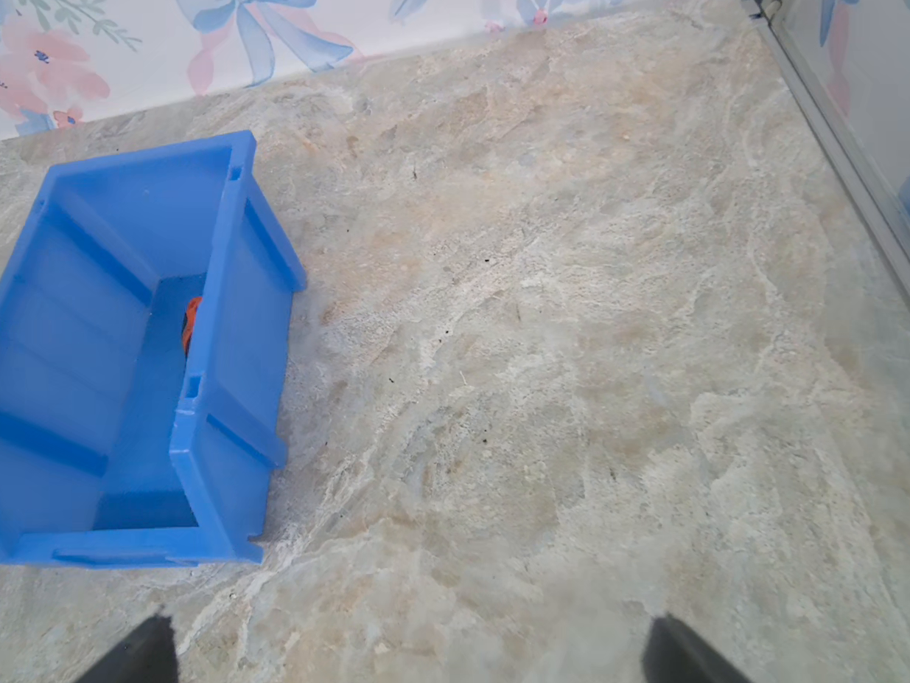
Question: Is the gripper going to be short of the bin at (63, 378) even after moving 50cm in the direction it points? Reply YES or NO.
Answer: NO

Question: Identify whether the bin is left or right of the gripper in the image.
Answer: Left

